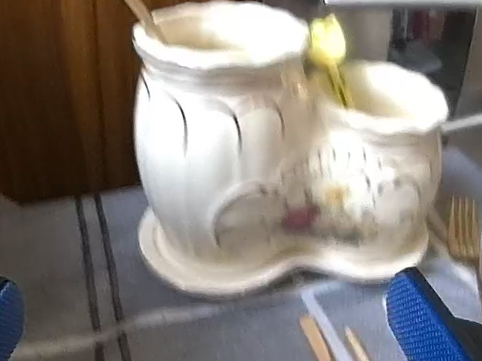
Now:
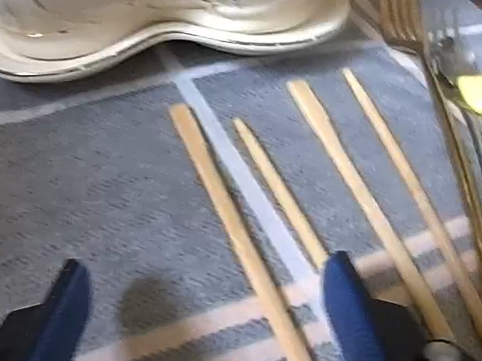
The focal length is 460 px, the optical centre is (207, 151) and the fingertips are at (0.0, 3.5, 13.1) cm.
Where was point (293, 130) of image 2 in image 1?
[385, 337]
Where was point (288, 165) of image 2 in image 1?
out of view
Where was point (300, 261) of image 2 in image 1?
out of view
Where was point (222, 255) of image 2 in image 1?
out of view
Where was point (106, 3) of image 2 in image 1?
[265, 246]
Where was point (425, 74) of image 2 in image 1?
[478, 285]
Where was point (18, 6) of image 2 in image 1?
[202, 245]
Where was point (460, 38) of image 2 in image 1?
out of view
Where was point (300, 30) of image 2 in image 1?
[395, 261]
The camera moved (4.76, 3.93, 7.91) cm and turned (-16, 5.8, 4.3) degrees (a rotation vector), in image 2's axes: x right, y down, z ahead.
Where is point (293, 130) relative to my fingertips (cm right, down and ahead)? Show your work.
Same point in image 1: (385, 337)
Lens distortion: too large to triangulate
Depth ≈ 18.9 cm
Right of the camera = (x - centre x) × depth / focal length = (293 - 207) × 18.9 / 460 = 3.5 cm
Down from the camera = (y - centre y) × depth / focal length = (130 - 151) × 18.9 / 460 = -0.9 cm
Offset = (right, down, depth) - fingertips = (3.5, -0.9, 18.9) - (0.0, 3.5, 13.1) = (3.5, -4.4, 5.8) cm
If I closed now, would that point be between the fingertips? no
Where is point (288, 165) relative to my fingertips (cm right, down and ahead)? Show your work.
Same point in image 1: out of view, so can't triangulate
Depth ≈ 17.6 cm
Right of the camera = (x - centre x) × depth / focal length = (288 - 207) × 17.6 / 460 = 3.1 cm
Down from the camera = (y - centre y) × depth / focal length = (165 - 151) × 17.6 / 460 = 0.5 cm
Offset = (right, down, depth) - fingertips = (3.1, 0.5, 17.6) - (0.0, 3.5, 13.1) = (3.1, -3.0, 4.5) cm
If I closed now, would that point be between the fingertips? no
